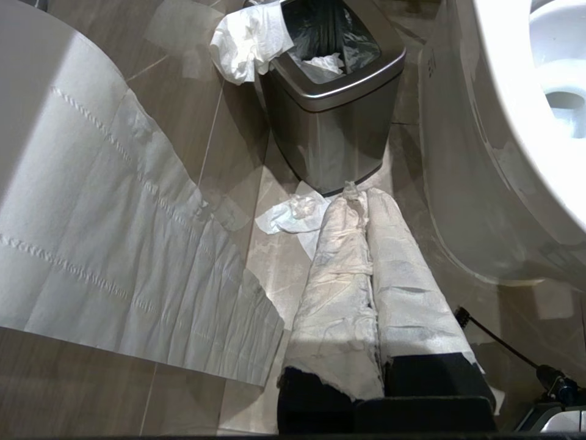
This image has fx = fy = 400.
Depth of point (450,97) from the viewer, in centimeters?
Approximately 68.2 centimeters.
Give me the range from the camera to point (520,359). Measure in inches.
Approximately 26.2 inches.
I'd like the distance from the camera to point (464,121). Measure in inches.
Approximately 22.3 inches.
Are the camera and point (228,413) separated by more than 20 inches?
Yes.
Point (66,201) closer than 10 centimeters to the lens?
No.
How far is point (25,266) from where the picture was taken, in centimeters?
Approximately 13.4 centimeters.
